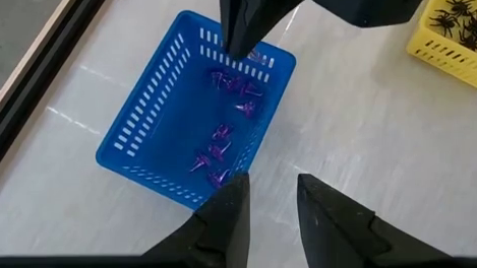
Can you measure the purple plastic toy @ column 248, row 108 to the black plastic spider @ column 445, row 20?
about 9.5 in

